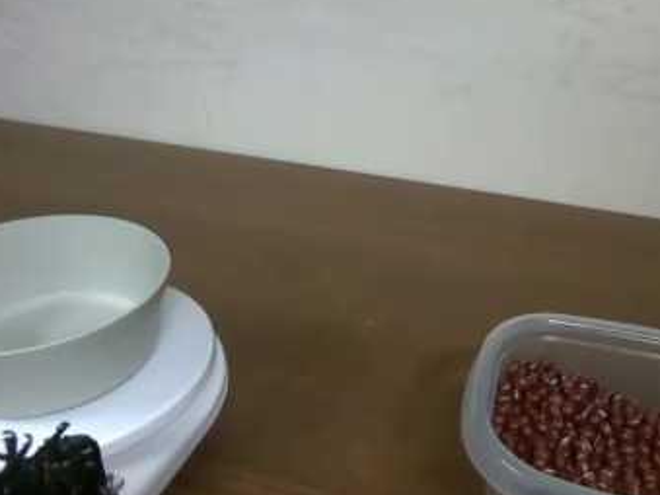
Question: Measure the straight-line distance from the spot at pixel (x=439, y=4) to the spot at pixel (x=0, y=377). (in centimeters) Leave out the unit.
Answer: 44.6

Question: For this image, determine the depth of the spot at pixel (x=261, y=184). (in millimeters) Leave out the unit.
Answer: 619

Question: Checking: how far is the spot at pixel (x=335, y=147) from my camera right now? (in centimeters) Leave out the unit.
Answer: 64.6

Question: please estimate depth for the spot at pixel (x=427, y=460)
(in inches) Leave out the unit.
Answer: 12.6

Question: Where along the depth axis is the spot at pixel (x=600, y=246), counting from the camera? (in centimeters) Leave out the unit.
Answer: 51.7

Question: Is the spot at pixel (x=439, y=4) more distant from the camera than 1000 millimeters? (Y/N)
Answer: N

